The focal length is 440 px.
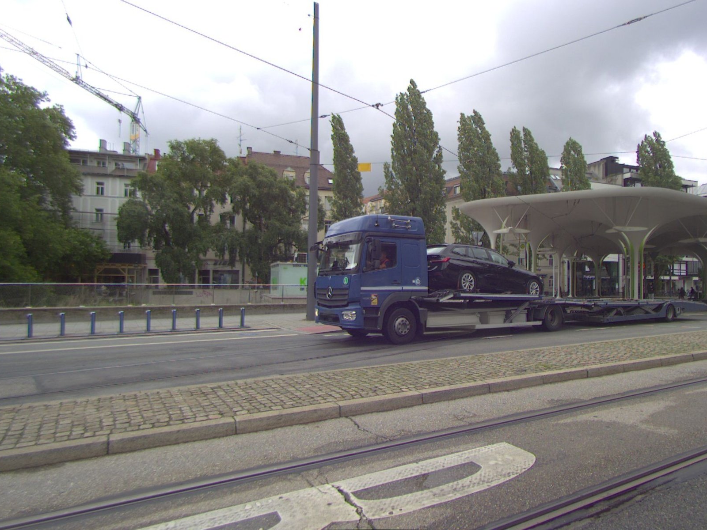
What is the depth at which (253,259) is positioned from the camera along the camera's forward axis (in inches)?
2017

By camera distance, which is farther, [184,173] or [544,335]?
[184,173]

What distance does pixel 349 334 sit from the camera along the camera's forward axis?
38.0ft

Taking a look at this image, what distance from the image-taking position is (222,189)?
5470 cm

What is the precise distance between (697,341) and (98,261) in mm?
61606

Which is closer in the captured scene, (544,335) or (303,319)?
(544,335)

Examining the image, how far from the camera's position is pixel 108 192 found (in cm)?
5959

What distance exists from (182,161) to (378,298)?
45.1 metres

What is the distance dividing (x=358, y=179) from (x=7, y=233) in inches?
1456

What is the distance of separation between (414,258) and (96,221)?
60.1 meters

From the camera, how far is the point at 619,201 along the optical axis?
28.2 meters

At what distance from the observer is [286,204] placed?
54173mm

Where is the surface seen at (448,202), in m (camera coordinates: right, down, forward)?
(16.48, -10.48, 74.74)

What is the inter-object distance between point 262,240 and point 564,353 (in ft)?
147

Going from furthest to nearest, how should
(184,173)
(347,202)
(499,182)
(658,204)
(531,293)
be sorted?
1. (499,182)
2. (347,202)
3. (184,173)
4. (658,204)
5. (531,293)

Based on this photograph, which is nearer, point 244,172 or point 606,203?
point 606,203

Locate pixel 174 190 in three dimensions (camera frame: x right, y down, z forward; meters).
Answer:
(-18.61, -7.46, 46.87)

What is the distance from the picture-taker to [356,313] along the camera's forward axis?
34.6 feet

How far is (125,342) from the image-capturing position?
10296 millimetres

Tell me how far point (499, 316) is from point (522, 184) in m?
59.8

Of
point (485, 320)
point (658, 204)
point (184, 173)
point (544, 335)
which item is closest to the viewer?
point (544, 335)

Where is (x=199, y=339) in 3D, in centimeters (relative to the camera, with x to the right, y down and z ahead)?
(-373, 176, 1089)

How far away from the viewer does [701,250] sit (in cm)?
5259
